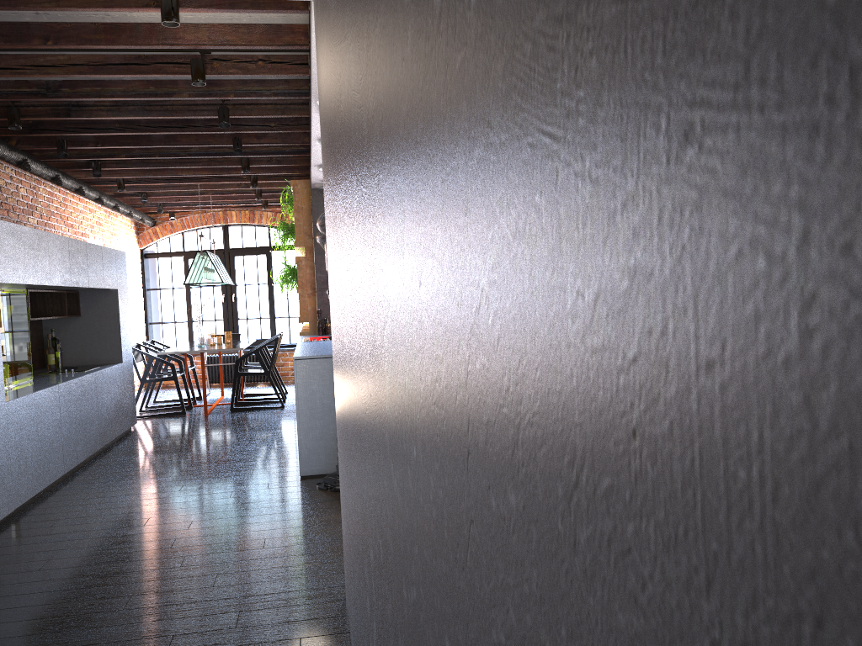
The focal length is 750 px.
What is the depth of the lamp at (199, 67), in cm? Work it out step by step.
Edge pixels: (200, 52), (202, 87)
Physical span ≈ 20.2 cm
Span in pixels = sqrt((202 - 200)^2 + (87 - 52)^2) = 35 px
Depth = focal length * physical span / span in pixels = 750 * 20.2 / 35 = 432.9 cm
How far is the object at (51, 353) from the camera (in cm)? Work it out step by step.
Edge pixels: (51, 329), (53, 371)
Physical span ≈ 38.7 cm
Span in pixels = sqrt((53 - 51)^2 + (371 - 329)^2) = 42 px
Depth = focal length * physical span / span in pixels = 750 * 38.7 / 42 = 691.1 cm
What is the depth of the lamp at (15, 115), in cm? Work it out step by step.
Edge pixels: (13, 104), (15, 130)
Physical span ≈ 18.1 cm
Span in pixels = sqrt((15 - 13)^2 + (130 - 104)^2) = 26 px
Depth = focal length * physical span / span in pixels = 750 * 18.1 / 26 = 522.1 cm
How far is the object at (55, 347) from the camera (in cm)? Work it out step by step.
Edge pixels: (52, 328), (59, 372)
Physical span ≈ 41.7 cm
Span in pixels = sqrt((59 - 52)^2 + (372 - 328)^2) = 45 px
Depth = focal length * physical span / span in pixels = 750 * 41.7 / 45 = 695.0 cm
